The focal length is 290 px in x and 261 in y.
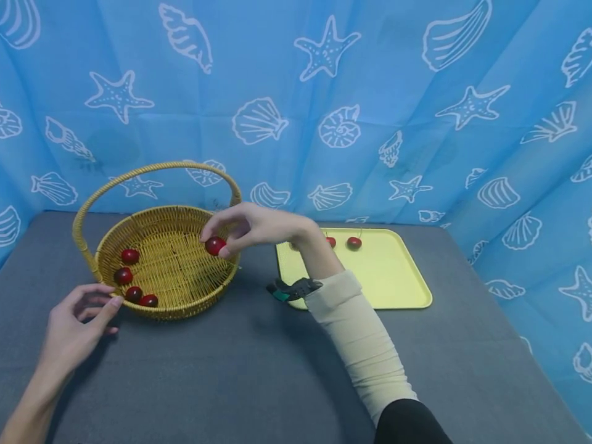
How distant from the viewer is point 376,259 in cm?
69.3

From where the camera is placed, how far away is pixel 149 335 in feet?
1.566

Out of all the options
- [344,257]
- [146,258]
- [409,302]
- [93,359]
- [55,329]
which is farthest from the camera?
[344,257]

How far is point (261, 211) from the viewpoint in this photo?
0.421 m

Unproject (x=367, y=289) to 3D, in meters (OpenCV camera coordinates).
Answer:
(0.146, 0.157, 0.641)

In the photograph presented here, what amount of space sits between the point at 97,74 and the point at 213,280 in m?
0.430

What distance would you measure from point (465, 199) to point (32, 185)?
1.048 metres

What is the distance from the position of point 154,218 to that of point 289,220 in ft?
1.115

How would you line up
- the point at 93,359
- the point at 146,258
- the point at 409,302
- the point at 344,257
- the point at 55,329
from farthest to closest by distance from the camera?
the point at 344,257 → the point at 409,302 → the point at 146,258 → the point at 93,359 → the point at 55,329

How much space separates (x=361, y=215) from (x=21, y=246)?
0.763m

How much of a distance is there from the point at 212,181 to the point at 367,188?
0.345 metres

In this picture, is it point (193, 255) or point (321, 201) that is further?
point (321, 201)

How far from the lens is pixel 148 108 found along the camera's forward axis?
0.453m

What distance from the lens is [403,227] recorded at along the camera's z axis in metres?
0.799

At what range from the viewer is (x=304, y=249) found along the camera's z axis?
1.405 ft

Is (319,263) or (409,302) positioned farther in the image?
(409,302)

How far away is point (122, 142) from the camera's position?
49.5 cm

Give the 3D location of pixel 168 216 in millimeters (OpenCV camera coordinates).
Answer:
(-272, -14, 598)

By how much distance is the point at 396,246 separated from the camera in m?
0.721

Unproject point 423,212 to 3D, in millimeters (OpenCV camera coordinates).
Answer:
(309, -26, 774)

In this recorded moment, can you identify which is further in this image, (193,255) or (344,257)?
(344,257)

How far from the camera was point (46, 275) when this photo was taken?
0.508 m

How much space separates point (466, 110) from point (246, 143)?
38.6 centimetres
